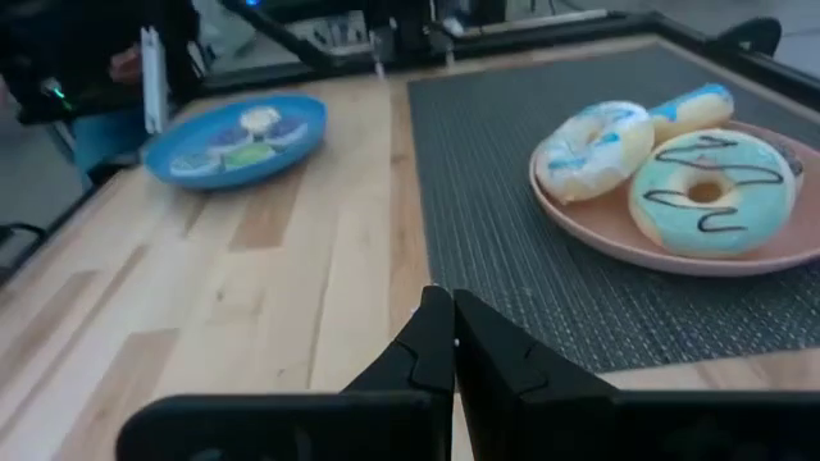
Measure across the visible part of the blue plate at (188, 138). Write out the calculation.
True span ≈ 18.7 cm
Opposite edges: (152, 173), (326, 115)
Span in pixels = √((326 − 152)² + (173 − 115)²) = 183 px
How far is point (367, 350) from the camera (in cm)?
24.0
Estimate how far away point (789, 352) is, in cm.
20.6
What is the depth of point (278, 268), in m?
0.308
